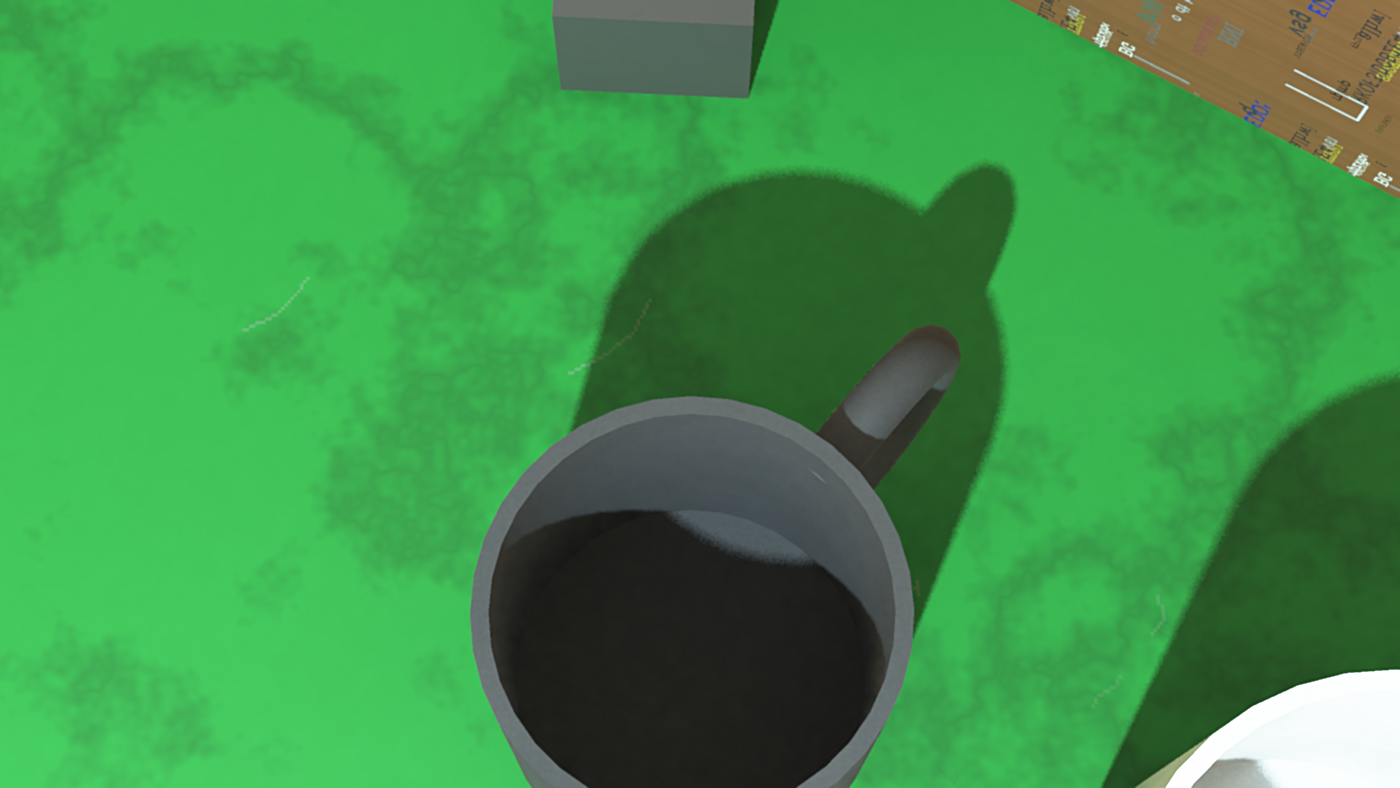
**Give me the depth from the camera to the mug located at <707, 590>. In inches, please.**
around 20.0 inches

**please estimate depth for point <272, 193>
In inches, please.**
around 21.0 inches

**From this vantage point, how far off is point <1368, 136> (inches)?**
around 20.3 inches

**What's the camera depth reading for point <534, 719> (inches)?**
around 19.8 inches

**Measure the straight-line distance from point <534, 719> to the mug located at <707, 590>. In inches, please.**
around 1.6 inches

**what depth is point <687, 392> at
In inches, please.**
around 20.6 inches

